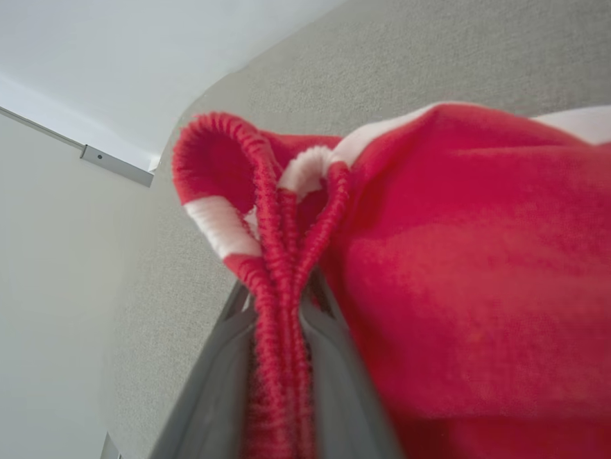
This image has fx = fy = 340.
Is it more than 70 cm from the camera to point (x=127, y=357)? No
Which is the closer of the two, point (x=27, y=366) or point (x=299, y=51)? point (x=299, y=51)
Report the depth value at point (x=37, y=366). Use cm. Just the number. 57.6
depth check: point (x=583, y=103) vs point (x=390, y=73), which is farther point (x=390, y=73)
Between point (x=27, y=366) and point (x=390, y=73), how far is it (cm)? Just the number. 74.0
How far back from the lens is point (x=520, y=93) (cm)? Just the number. 15.7
